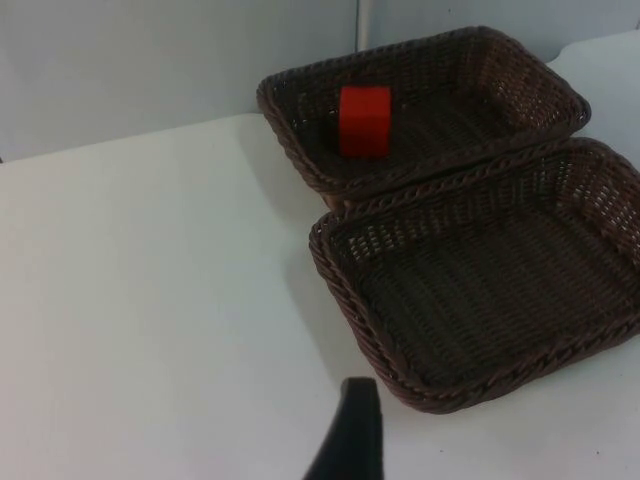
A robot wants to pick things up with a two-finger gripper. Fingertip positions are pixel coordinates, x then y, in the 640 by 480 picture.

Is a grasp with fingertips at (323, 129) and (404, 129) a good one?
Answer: Yes

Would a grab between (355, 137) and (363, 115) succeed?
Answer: No

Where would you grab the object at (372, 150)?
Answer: [[328, 125], [398, 127]]

